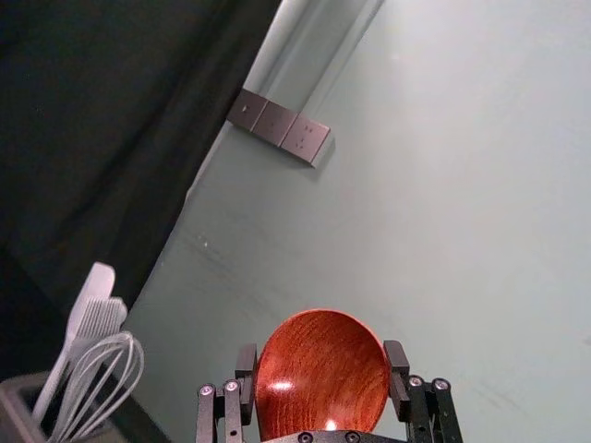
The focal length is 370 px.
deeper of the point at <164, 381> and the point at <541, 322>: the point at <164, 381>
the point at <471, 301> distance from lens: 0.669 metres
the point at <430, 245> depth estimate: 0.709 metres
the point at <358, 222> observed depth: 0.770 metres
